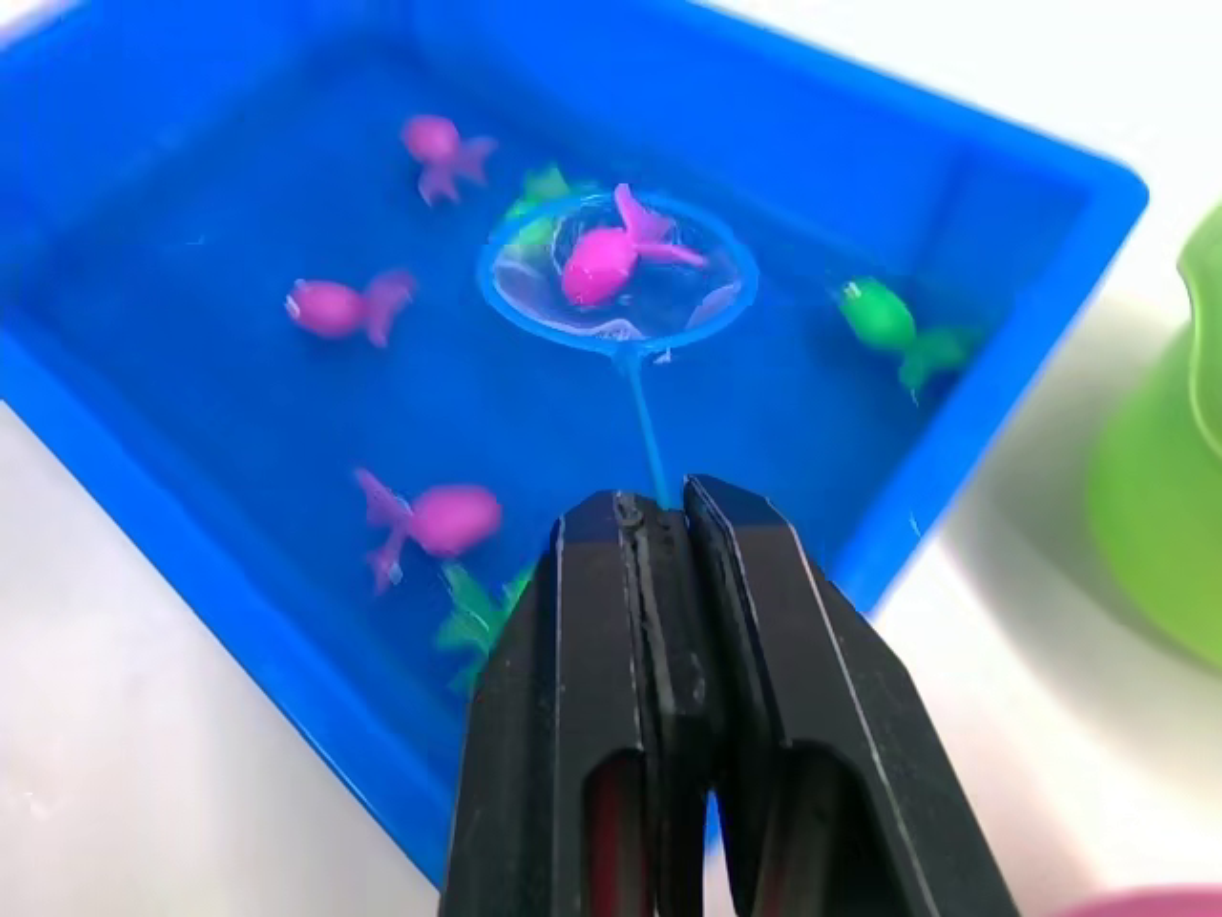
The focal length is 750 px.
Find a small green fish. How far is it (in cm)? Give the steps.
Location: (875, 314)
Edges: (845, 284), (907, 346)
Apparent size = √((907 − 845)² + (346 − 284)²) = 88 px
Physical size ≈ 2.5 cm
Distance from the camera = focal length × physical size / apparent size = 750 × 2.5 / 88 = 21.3 cm
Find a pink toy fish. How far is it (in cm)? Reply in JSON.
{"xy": [604, 256], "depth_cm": 20.5}
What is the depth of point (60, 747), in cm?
20.8
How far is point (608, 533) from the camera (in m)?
0.075
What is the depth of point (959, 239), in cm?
20.6
